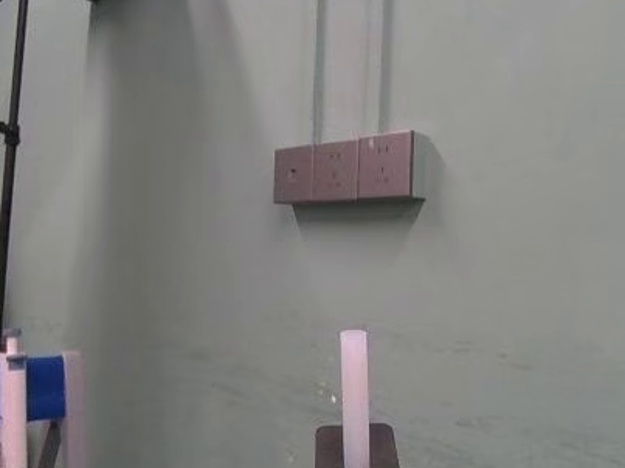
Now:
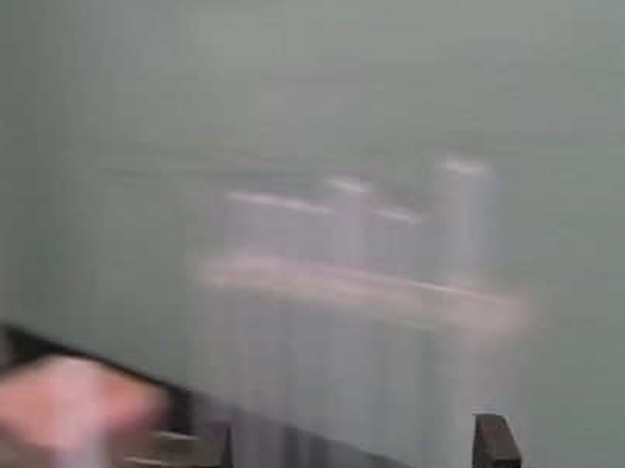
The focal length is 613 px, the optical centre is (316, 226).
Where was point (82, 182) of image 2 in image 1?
[173, 382]
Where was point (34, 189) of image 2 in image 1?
[127, 378]
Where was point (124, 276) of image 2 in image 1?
out of view
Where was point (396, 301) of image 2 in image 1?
out of view
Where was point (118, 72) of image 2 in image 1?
[221, 290]
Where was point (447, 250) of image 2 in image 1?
out of view
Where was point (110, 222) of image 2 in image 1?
[194, 427]
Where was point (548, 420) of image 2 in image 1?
out of view
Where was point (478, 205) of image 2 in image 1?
out of view
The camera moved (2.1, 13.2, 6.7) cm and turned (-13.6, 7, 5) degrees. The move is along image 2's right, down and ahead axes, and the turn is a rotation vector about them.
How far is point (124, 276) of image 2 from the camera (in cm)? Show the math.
In image 1: out of view, so can't triangulate
Depth ≈ 107.9 cm
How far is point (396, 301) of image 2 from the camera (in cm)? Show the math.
In image 1: out of view, so can't triangulate
Depth ≈ 25.8 cm
